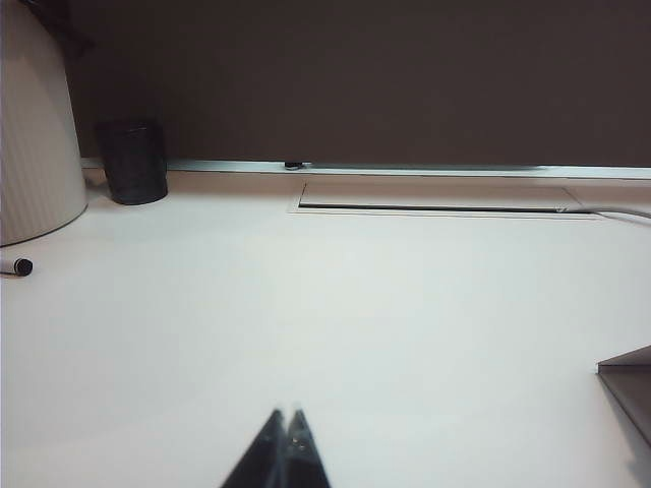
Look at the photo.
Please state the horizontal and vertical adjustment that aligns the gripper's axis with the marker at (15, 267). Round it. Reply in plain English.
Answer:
To center the marker at (15, 267) on the tool axis, the gripper moves 29 centimetres left and 15 centimetres down.
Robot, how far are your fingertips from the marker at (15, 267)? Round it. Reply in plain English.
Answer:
The gap from the gripper tips to the marker at (15, 267) is around 45 centimetres.
